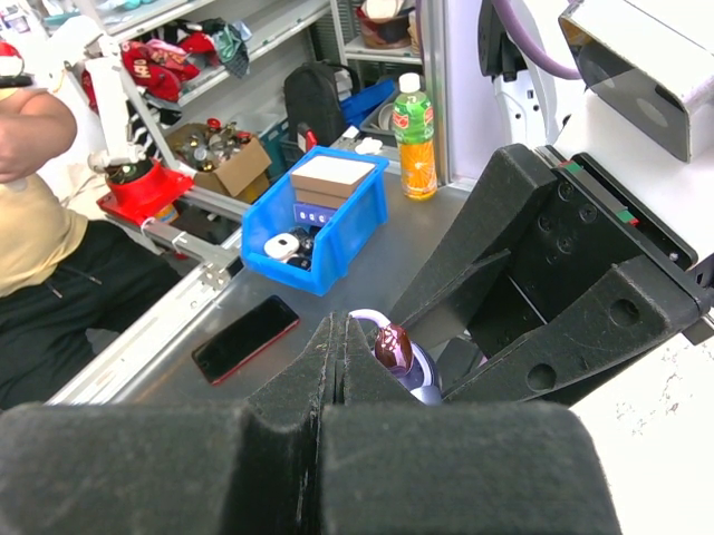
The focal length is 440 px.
- Please determine how far apart point (x=672, y=268) and point (x=133, y=147) are.
(A) 217.3 centimeters
(B) 93.6 centimeters
(C) 142.6 centimeters
(D) 61.4 centimeters
- B
- Find the depth of point (x=396, y=134).
(A) 72.3 centimeters
(B) 43.8 centimeters
- A
- which is deeper point (x=187, y=147) or point (x=639, y=382)
(A) point (x=639, y=382)
(B) point (x=187, y=147)
- B
- Looking at this photo, is point (x=133, y=147) farther from the camera than point (x=672, y=268)?
(A) No
(B) Yes
- B
- does point (x=399, y=52) sit further than 100 centimeters away from the lens
(A) Yes
(B) No
- A
